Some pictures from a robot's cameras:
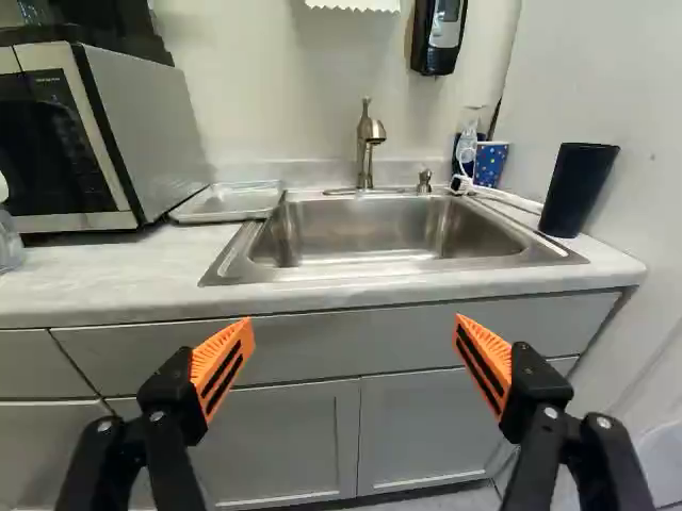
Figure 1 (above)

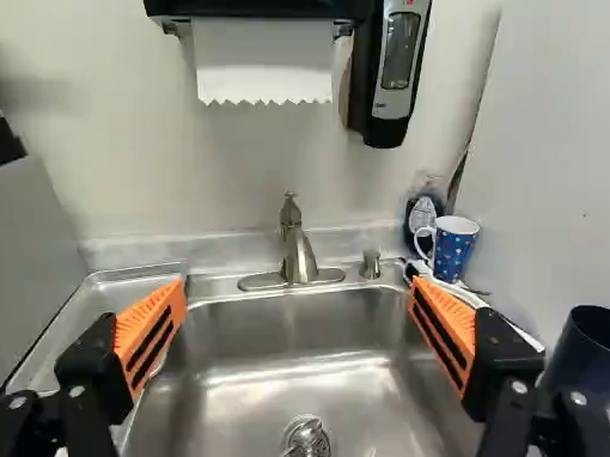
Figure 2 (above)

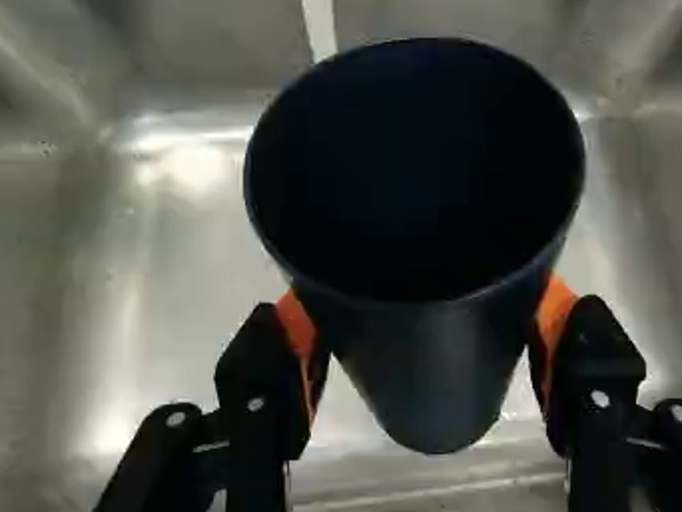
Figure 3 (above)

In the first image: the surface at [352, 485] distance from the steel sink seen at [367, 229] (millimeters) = 727
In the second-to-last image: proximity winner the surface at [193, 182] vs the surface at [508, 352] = surface at [508, 352]
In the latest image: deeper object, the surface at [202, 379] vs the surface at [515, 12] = surface at [202, 379]
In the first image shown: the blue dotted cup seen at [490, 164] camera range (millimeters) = 738
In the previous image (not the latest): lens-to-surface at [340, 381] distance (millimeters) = 692
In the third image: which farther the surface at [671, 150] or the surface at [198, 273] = surface at [198, 273]
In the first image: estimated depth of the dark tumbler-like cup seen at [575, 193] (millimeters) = 460
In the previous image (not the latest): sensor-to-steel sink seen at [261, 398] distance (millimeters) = 650
